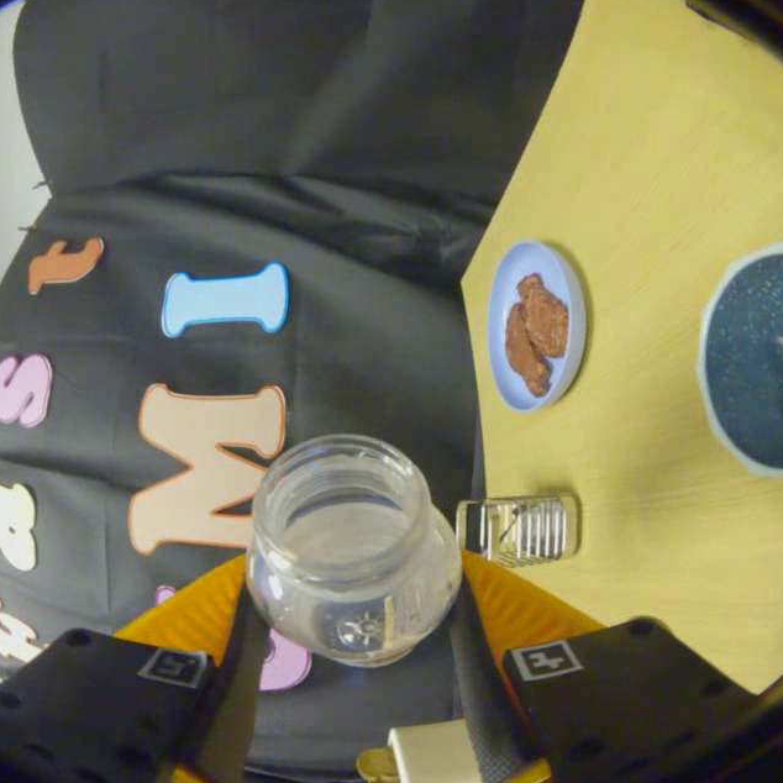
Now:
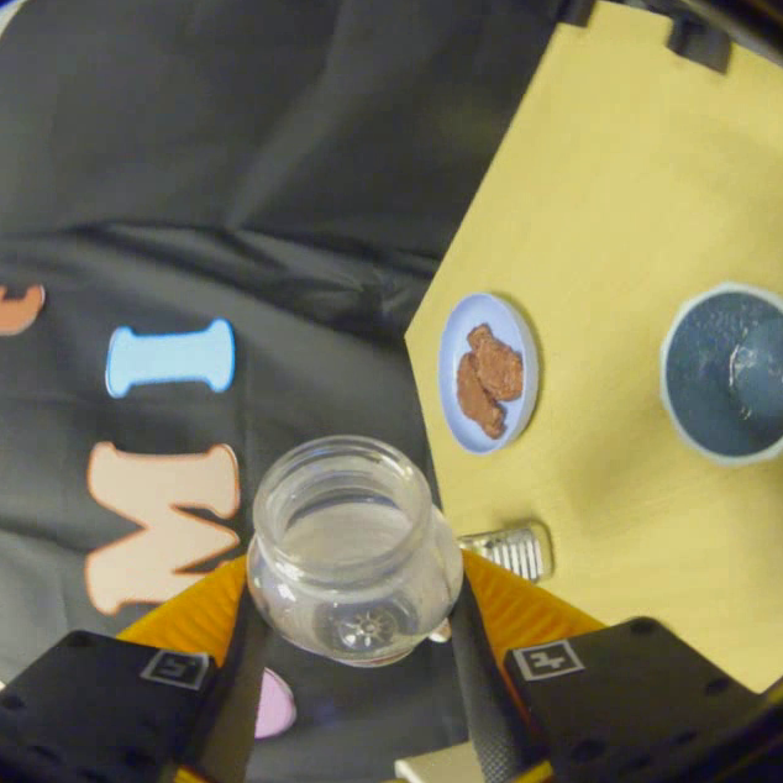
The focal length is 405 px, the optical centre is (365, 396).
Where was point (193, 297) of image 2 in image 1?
[248, 241]
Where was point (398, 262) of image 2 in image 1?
[457, 208]
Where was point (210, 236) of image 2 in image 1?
[266, 183]
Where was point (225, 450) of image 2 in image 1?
[274, 390]
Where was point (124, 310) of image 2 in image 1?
[180, 256]
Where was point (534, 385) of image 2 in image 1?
[580, 343]
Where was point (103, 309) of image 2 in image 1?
[159, 256]
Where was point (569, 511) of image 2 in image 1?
[601, 486]
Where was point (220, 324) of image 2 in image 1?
[274, 268]
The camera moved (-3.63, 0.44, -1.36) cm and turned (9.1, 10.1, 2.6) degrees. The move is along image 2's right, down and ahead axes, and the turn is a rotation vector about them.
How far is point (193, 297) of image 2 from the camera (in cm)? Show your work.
Match in image 1: (248, 241)
Lens distortion: too large to triangulate
Estimated depth: about 84.9 cm
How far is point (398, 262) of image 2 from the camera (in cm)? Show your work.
Match in image 1: (457, 208)
Lens distortion: too large to triangulate
Estimated depth: about 100.6 cm
